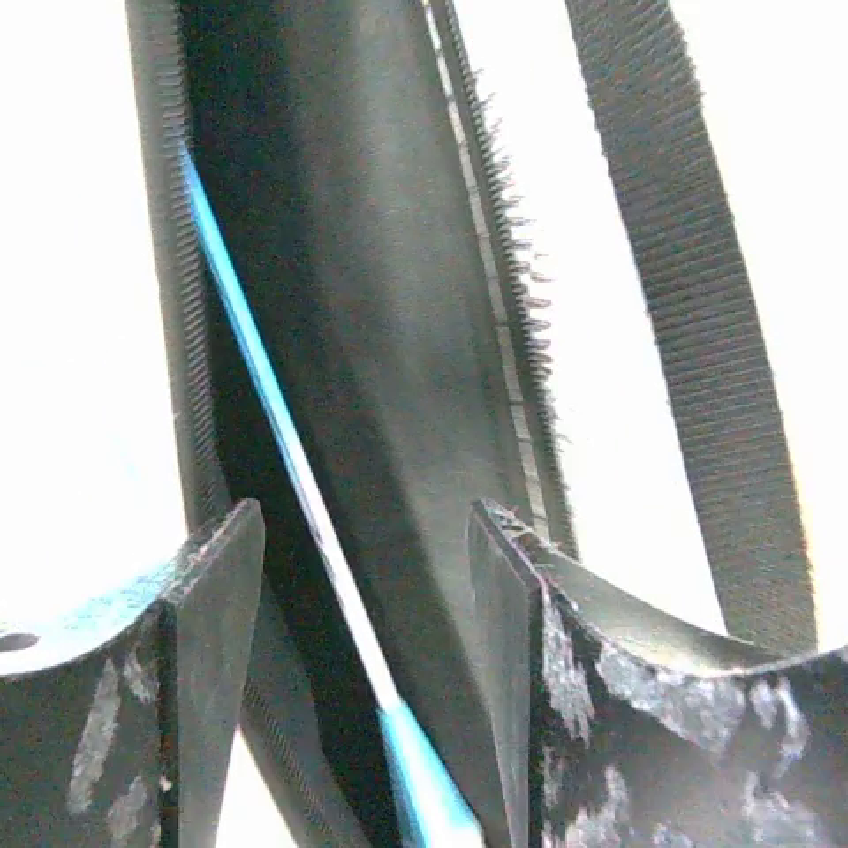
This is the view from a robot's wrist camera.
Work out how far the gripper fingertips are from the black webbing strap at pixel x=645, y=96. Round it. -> My estimate: 10 centimeters.
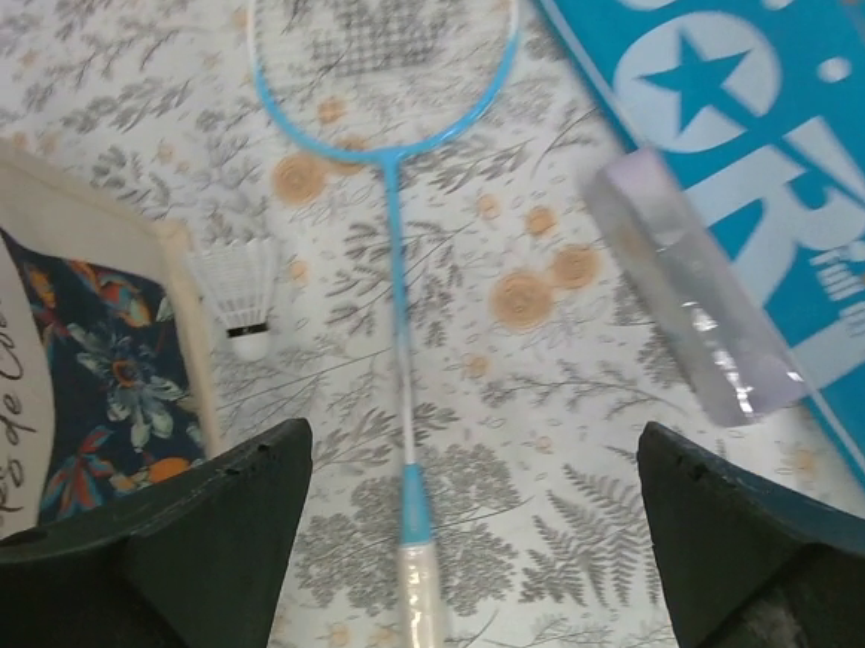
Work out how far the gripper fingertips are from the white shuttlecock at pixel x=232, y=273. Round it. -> My estimate: 30 centimeters.
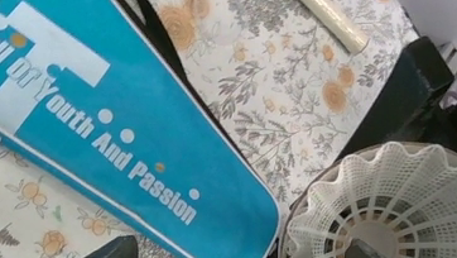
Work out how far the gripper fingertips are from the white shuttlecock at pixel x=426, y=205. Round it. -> My estimate: 6 centimeters.
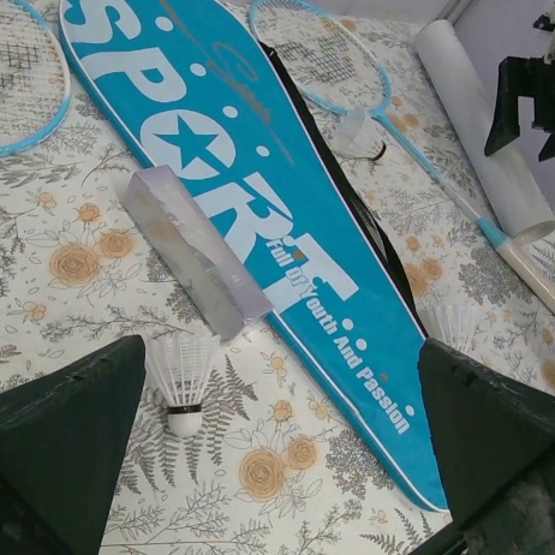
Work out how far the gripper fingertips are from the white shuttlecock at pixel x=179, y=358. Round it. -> My estimate: 22 centimeters.
